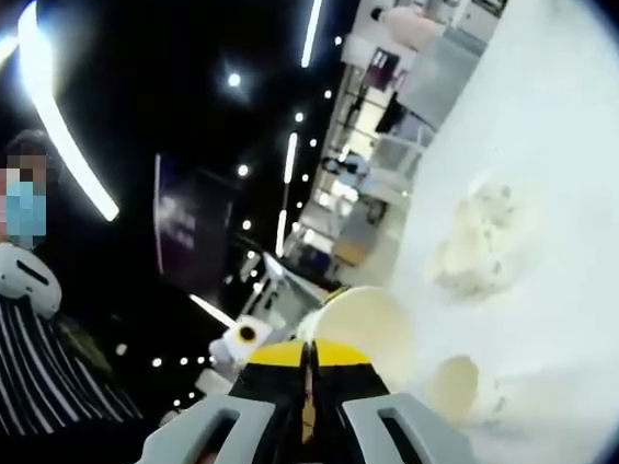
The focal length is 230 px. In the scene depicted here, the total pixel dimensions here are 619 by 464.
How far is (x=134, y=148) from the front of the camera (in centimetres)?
180.6

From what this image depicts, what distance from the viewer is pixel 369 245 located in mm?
5284

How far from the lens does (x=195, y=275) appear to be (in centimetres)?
83.7

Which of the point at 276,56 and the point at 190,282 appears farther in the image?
the point at 276,56

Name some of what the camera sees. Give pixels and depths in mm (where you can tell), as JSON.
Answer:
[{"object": "table", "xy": [558, 190]}, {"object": "lone cup", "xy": [454, 387], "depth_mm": 140}]

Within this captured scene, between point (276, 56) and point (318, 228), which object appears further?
point (318, 228)

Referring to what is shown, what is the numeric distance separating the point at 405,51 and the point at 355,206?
3871 mm

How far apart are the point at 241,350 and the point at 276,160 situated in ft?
15.284

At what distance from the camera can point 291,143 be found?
14.971 ft

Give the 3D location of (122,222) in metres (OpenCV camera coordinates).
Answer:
(-2.190, -0.126, 2.073)

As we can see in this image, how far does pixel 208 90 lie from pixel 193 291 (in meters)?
2.524

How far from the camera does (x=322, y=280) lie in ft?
2.716

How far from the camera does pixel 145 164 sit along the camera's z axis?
2.053 meters

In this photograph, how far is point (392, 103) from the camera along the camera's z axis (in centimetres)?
435.8

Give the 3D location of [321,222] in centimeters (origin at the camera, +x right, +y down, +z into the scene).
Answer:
(32.4, -25.0, 623.5)

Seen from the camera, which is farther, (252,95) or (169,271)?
(252,95)

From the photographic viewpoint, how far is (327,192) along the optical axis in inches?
242.60

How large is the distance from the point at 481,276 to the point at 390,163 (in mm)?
2116
